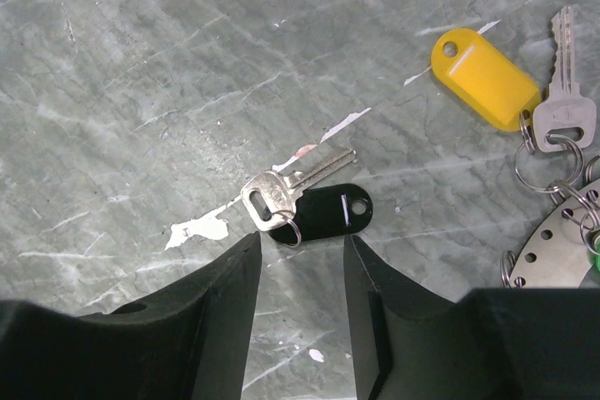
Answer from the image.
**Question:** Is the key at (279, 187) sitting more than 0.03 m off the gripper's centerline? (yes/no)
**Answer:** no

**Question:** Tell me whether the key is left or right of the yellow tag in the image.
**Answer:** left

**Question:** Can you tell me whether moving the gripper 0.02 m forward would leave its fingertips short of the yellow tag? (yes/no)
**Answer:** yes

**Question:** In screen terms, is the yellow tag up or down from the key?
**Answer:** up

